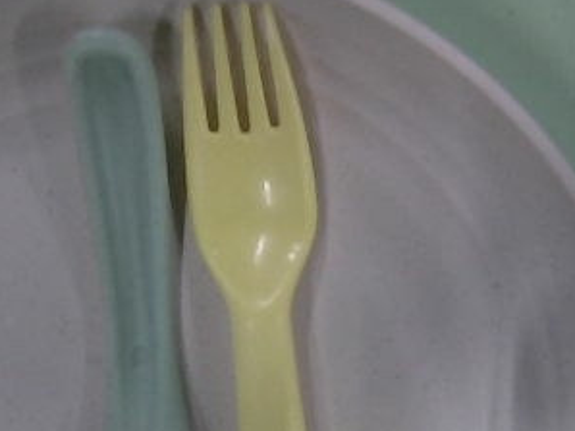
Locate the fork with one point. (263, 248)
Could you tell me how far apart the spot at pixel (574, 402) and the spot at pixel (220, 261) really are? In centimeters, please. roughly 7.9 centimeters
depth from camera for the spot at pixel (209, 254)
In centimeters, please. The spot at pixel (209, 254) sits about 17.9 centimeters away.
